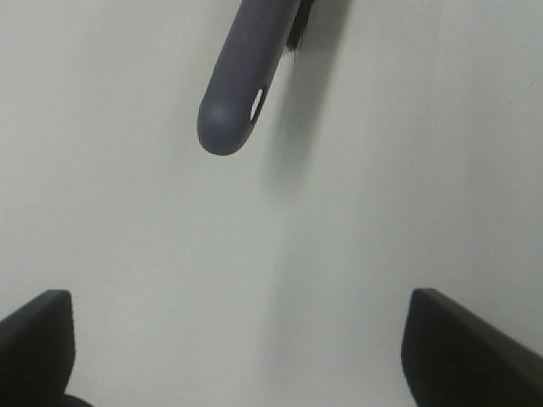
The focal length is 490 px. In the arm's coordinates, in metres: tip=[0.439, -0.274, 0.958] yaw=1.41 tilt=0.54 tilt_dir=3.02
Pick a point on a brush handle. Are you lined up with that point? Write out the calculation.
Brush handle: pixel (244, 71)
Going straight down, the gripper lands at: (239, 299)
Error right in the image ≈ 0.001 m
Error up in the image ≈ 0.111 m
Image right, in the arm's axes = (cos(yaw), sin(yaw)) = (cos(1.41), sin(1.41)) = (0.160, 0.987)
Image up, in the arm's axes = (-sin(yaw), cos(yaw)) = (-0.987, 0.160)
Move = error right · image right + error up · image up = 0.001 · (0.160, 0.987) + 0.111 · (-0.987, 0.160) = (-0.109, 0.019) m
New position = tip + move = (0.439, -0.274) + (-0.109, 0.019) = (0.330, -0.255) m
Distance to move = √((-0.109)² + 0.019²) = 0.111 m
Lined up (within 0.02 m)? 0.111 ≥ 0.02, so no
